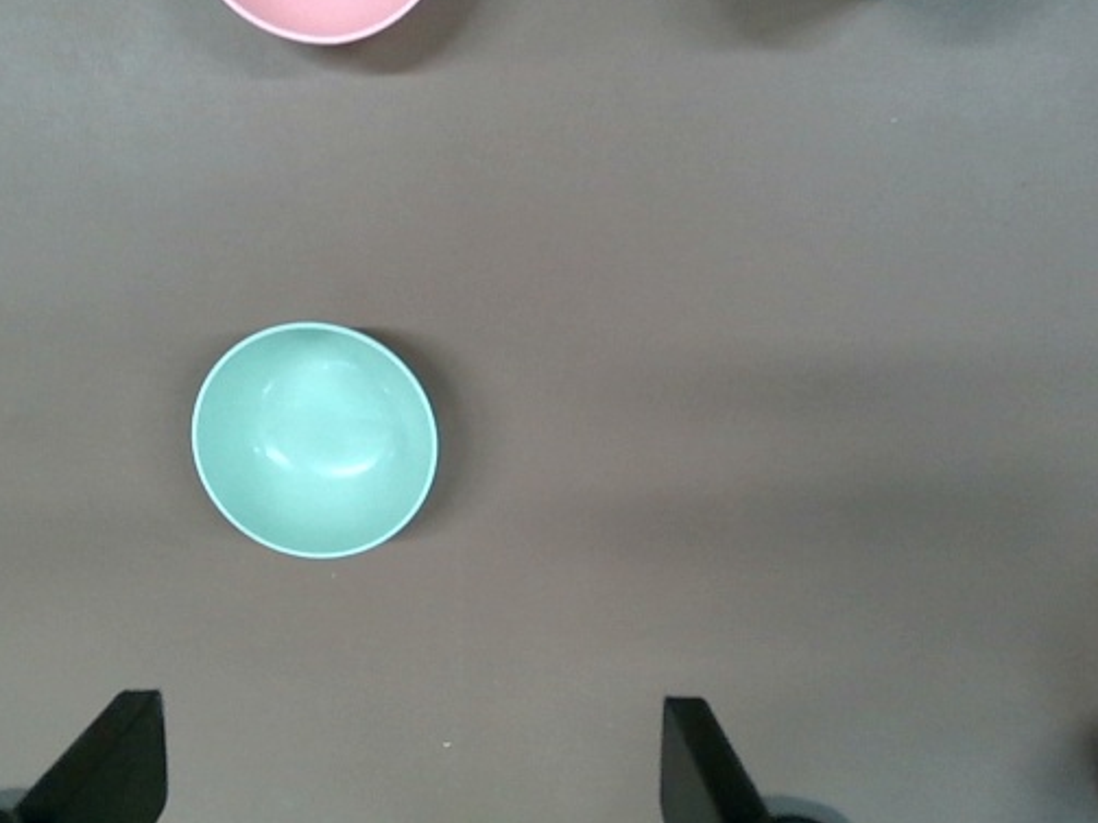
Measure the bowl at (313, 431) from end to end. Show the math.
Actual size ≈ 13.7 cm
Opposite edges: (193, 440), (437, 440)
Size in the image = 437 - 193 = 244 px
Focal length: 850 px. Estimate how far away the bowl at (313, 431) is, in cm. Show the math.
Distance = focal length * actual size / size in the image = 850 * 13.7 / 244 = 47.7 cm
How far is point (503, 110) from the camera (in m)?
0.465
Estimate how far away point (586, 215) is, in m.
0.479
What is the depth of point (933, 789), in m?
0.572
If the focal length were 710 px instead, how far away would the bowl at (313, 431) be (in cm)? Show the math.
Distance = focal length * actual size / size in the image = 710 * 13.7 / 244 = 39.9 cm
